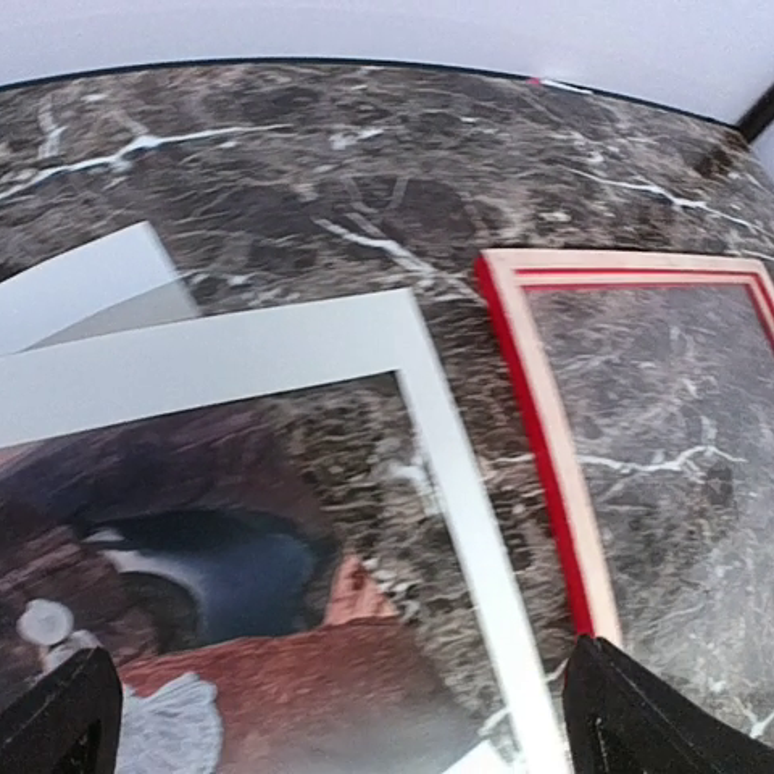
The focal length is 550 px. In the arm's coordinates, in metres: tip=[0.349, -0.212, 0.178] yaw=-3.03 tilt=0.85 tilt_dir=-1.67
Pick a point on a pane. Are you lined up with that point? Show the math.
Pane: at (694, 458)
Going straight down, the gripper lands at: (264, 643)
Gap right in the picture ≈ 0.294 m
Gap up in the picture ≈ 0.096 m
Picture right, in the arm's axes = (cos(yaw), sin(yaw)) = (cos(-3.03), sin(-3.03)) = (-0.994, -0.111)
Picture up, in the arm's axes = (-sin(yaw), cos(yaw)) = (0.111, -0.994)
Move = gap right × picture right + gap up × picture up = 0.294 × (-0.994, -0.111) + 0.096 × (0.111, -0.994) = (-0.282, -0.128) m
Target = tip + move = (0.349, -0.212) + (-0.282, -0.128) = (0.067, -0.340) m
Length of the move = √((-0.282)² + (-0.128)²) = 0.310 m
Lined up (within 0.02 m)? 0.310 ≥ 0.02, so no
